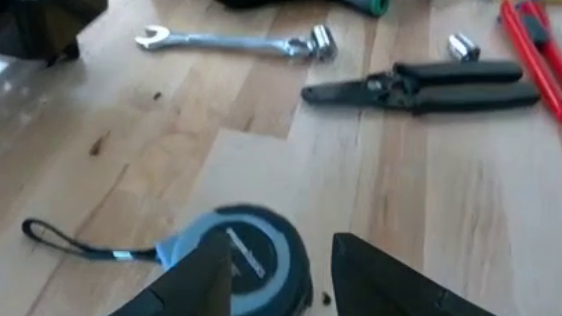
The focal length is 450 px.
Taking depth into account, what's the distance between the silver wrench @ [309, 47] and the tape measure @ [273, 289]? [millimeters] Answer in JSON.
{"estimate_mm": 227}

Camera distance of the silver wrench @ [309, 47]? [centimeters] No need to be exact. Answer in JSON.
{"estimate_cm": 35}

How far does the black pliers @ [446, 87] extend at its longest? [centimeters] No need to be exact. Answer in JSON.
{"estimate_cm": 16}

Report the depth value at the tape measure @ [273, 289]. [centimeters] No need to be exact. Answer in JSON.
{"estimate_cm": 18}

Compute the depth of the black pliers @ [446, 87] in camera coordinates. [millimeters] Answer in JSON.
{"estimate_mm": 312}

